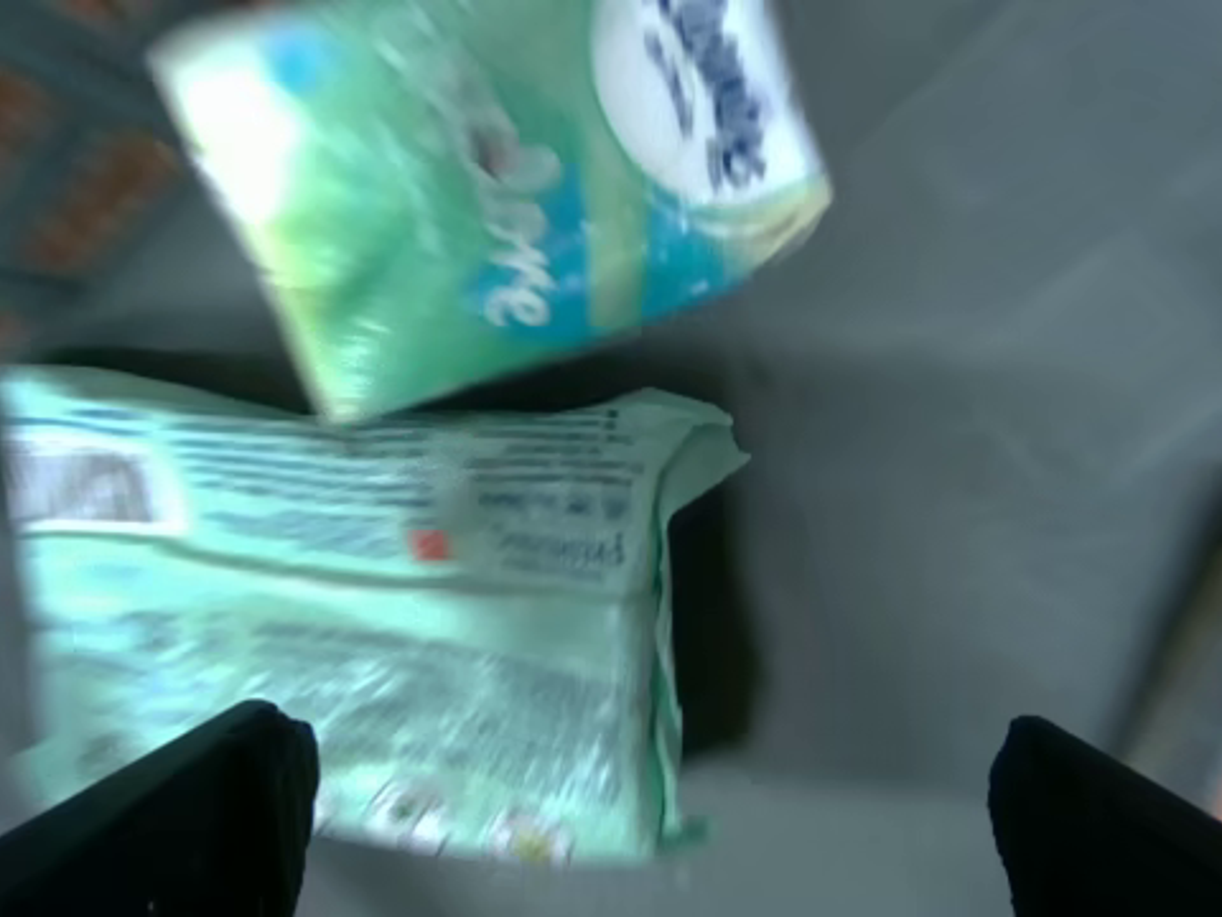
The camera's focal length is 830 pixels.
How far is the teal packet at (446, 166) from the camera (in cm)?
10.8
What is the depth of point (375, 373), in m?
0.112
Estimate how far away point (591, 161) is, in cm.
10.6
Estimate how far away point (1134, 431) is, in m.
0.130
